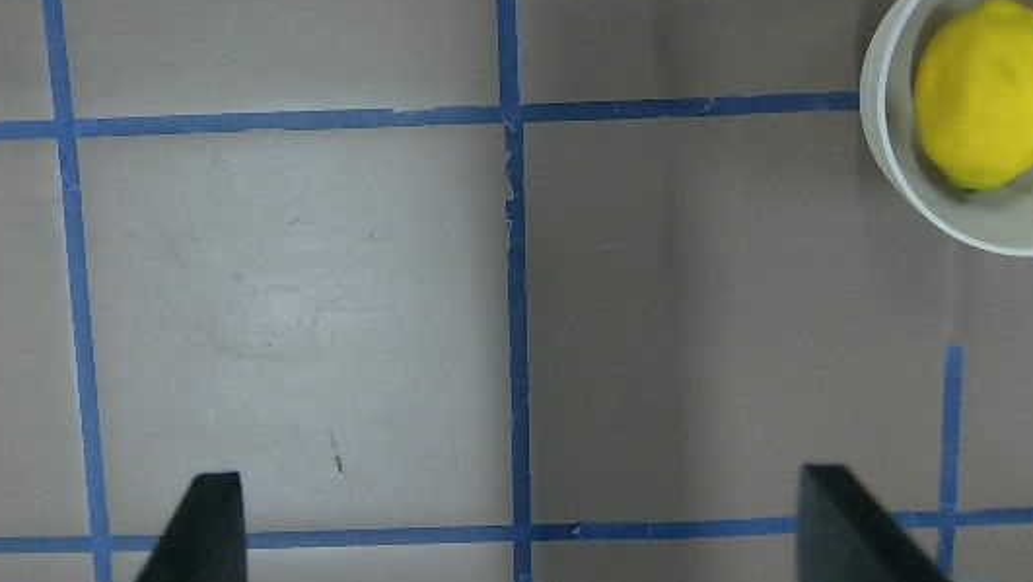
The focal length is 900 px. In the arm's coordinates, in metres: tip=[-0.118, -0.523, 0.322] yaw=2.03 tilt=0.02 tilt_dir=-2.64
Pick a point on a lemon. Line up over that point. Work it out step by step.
Lemon: pixel (991, 67)
Spot straight below the gripper: (473, 213)
Offset right in the image ≈ 0.243 m
Offset up in the image ≈ 0.073 m
Image right, in the arm's axes = (cos(yaw), sin(yaw)) = (cos(2.03), sin(2.03)) = (-0.443, 0.896)
Image up, in the arm's axes = (-sin(yaw), cos(yaw)) = (-0.896, -0.443)
Move = offset right × image right + offset up × image up = 0.243 × (-0.443, 0.896) + 0.073 × (-0.896, -0.443) = (-0.173, 0.185) m
Goal = tip + move = (-0.118, -0.523) + (-0.173, 0.185) = (-0.291, -0.338) m
Length of the move = √((-0.173)² + 0.185²) = 0.253 m
Lined up before the move (within 0.02 m)? 0.253 ≥ 0.02, so no
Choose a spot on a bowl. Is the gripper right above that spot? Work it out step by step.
Bowl: pixel (1016, 218)
Spot straight below the gripper: (473, 213)
Offset right in the image ≈ 0.270 m
Offset up in the image ≈ -0.003 m
Image right, in the arm's axes = (cos(yaw), sin(yaw)) = (cos(2.03), sin(2.03)) = (-0.443, 0.896)
Image up, in the arm's axes = (-sin(yaw), cos(yaw)) = (-0.896, -0.443)
Move = offset right × image right + offset up × image up = 0.270 × (-0.443, 0.896) + (-0.003) × (-0.896, -0.443) = (-0.117, 0.243) m
Goal = tip + move = (-0.118, -0.523) + (-0.117, 0.243) = (-0.235, -0.280) m
Length of the move = √((-0.117)² + 0.243²) = 0.270 m
Lined up (within 0.02 m)? 0.270 ≥ 0.02, so no
